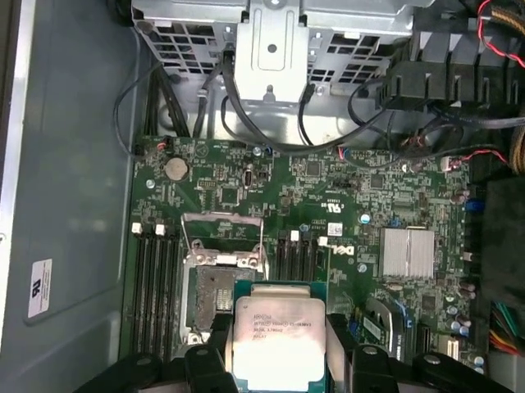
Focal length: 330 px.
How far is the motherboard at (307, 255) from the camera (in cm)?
29.6
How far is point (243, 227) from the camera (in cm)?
29.2
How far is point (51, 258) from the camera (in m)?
0.189
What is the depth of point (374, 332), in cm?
23.6
